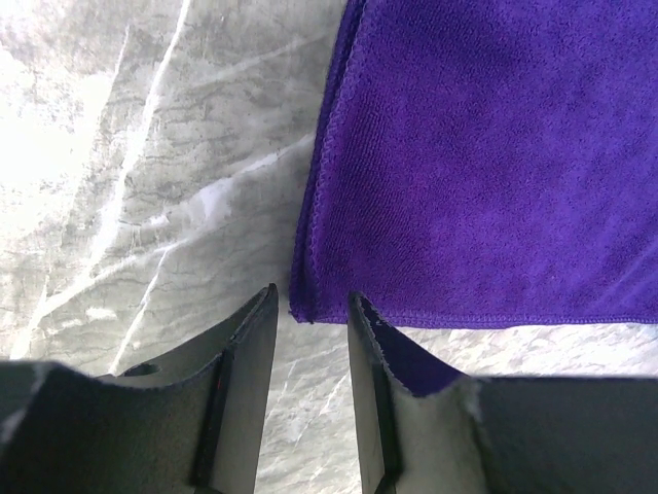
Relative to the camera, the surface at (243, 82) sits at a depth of 11.9 centimeters.
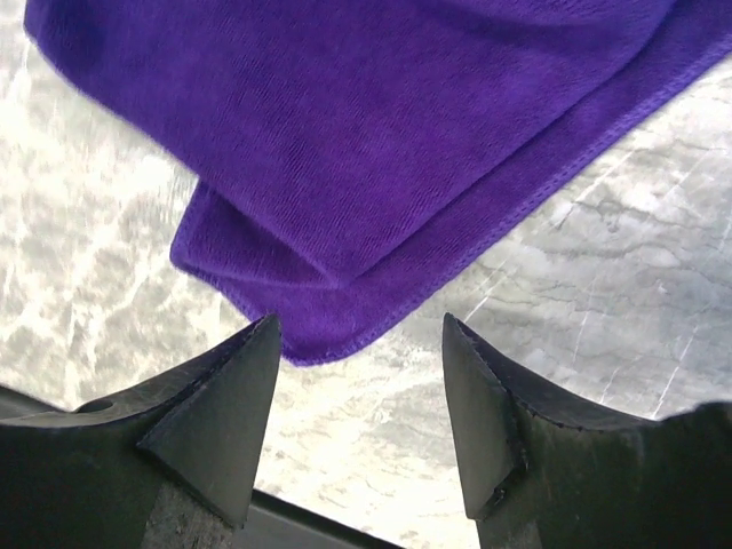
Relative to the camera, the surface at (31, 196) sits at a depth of 22.2 centimeters.
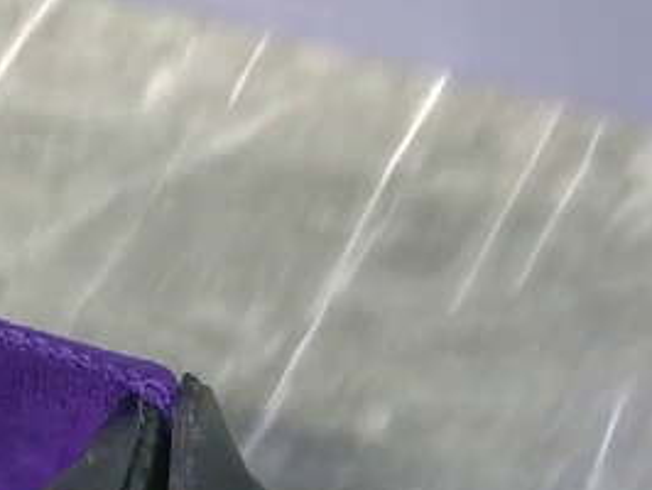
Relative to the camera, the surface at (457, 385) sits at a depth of 35.1 centimeters.
